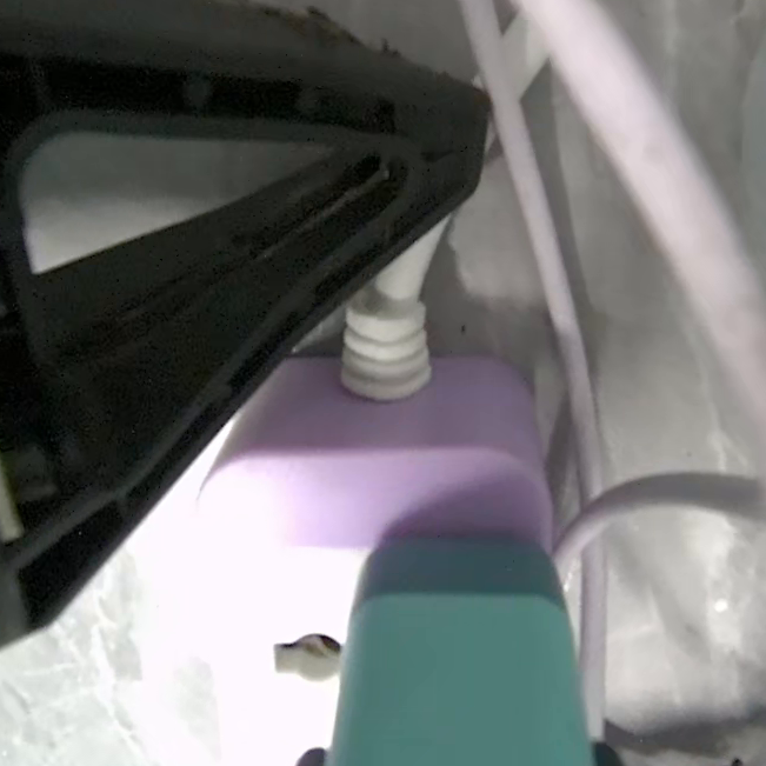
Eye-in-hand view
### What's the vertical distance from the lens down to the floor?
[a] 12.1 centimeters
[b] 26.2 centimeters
[a] 12.1 centimeters

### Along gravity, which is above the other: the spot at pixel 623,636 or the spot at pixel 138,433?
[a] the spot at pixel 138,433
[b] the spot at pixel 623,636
[a] the spot at pixel 138,433

